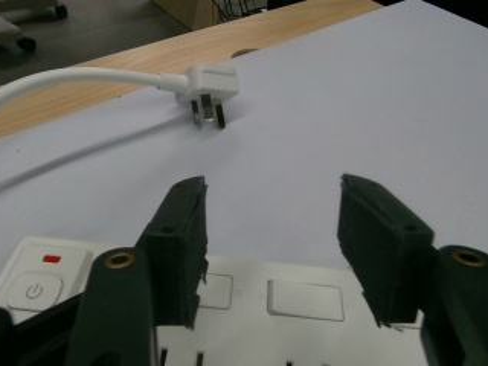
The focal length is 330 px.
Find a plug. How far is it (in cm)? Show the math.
Location: (205, 87)
Edges: (159, 88), (230, 98)
Size in pixels = √((230 − 159)² + (98 − 88)²) = 72 px
Real size ≈ 4.8 cm
Distance = focal length × real size ÷ size in pixels = 330 × 4.8 ÷ 72 = 22.0 cm
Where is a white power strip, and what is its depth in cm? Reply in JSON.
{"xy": [285, 316], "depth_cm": 12.6}
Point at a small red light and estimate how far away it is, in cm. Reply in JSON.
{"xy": [49, 258], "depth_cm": 13.2}
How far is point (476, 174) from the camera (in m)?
0.218
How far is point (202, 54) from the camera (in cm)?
33.3
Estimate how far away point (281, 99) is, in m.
0.256
